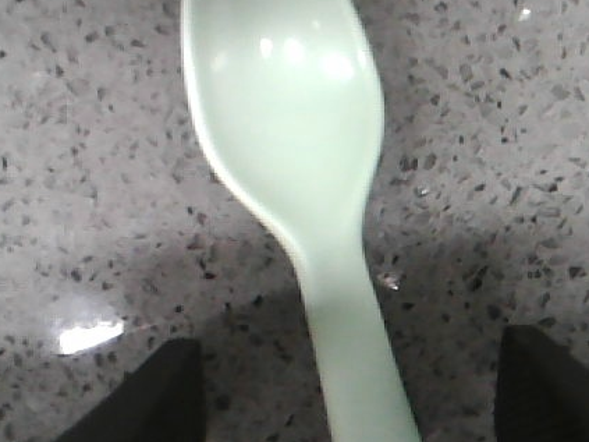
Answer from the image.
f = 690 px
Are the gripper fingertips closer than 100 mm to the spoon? Yep
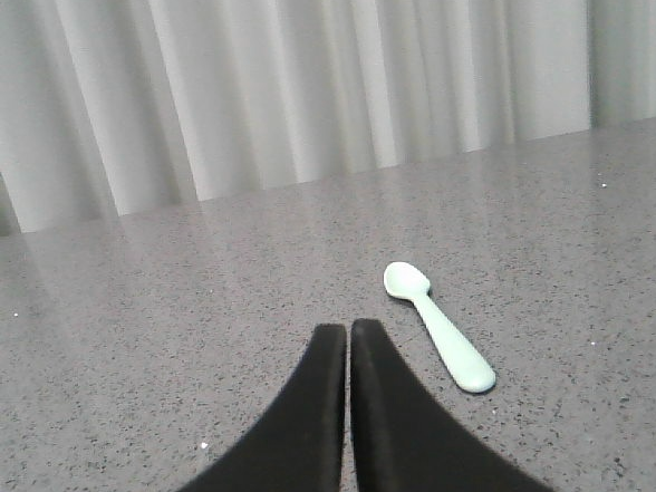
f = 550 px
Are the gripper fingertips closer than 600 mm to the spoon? Yep
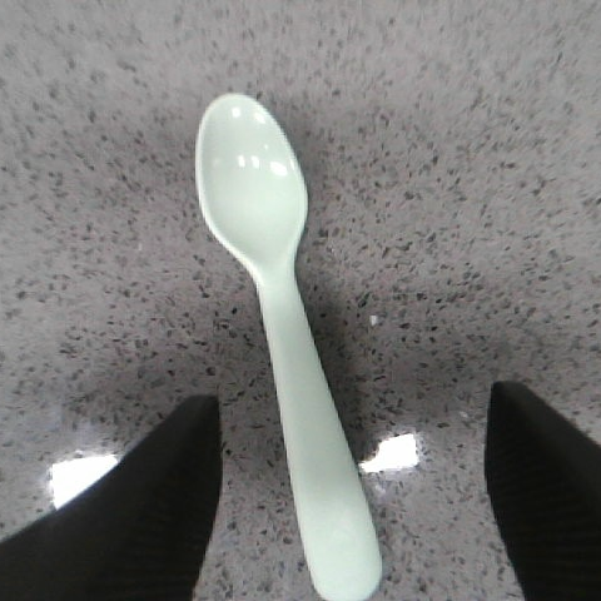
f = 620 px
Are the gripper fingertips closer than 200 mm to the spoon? Yep
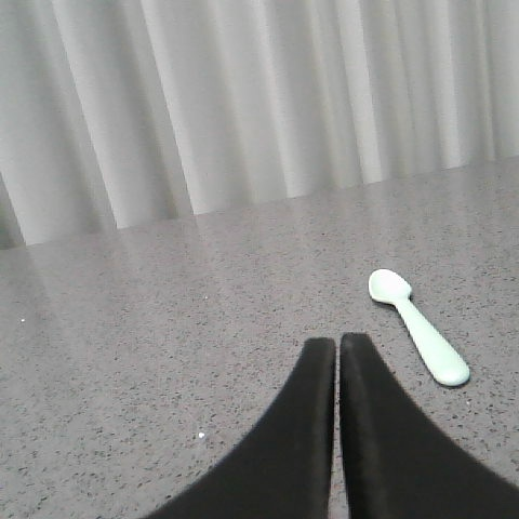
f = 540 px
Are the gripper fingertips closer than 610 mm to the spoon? Yep
